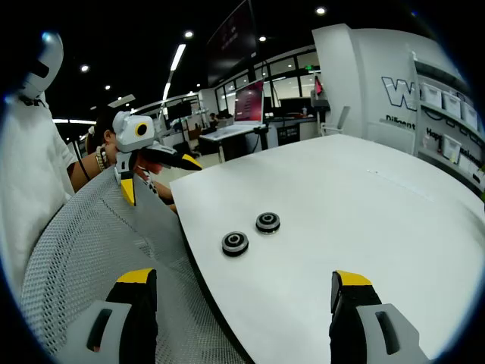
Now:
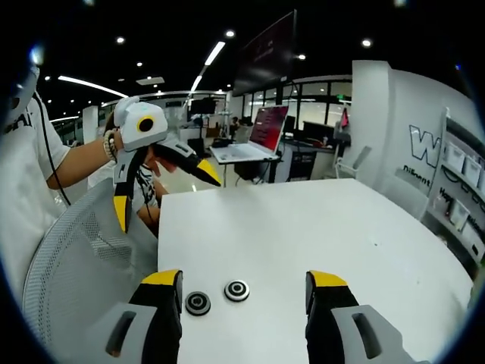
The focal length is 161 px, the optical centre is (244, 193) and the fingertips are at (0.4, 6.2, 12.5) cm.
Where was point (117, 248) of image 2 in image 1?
[131, 224]
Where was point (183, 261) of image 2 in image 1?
[205, 223]
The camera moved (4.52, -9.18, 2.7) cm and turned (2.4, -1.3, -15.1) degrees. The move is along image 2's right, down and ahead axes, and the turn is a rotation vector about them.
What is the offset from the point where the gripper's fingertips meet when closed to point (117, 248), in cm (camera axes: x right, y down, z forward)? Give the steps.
Same point in image 1: (131, 224)
Lens distortion: too large to triangulate
Depth by eye ≈ 21.7 cm
Right of the camera ≈ -23.5 cm
Down from the camera ≈ 10.3 cm
Offset = (right, down, depth) - fingertips = (-23.5, 10.3, 21.7) - (0.4, 6.2, 12.5) = (-23.9, 4.1, 9.2) cm
Would the fingertips close on that exact spot? no
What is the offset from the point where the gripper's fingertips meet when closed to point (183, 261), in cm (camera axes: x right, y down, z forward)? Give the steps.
Same point in image 1: (205, 223)
Lens distortion: too large to triangulate
Depth by eye ≈ 30.1 cm
Right of the camera ≈ -12.8 cm
Down from the camera ≈ 14.4 cm
Offset = (right, down, depth) - fingertips = (-12.8, 14.4, 30.1) - (0.4, 6.2, 12.5) = (-13.2, 8.2, 17.6) cm
Would the fingertips close on that exact spot? no
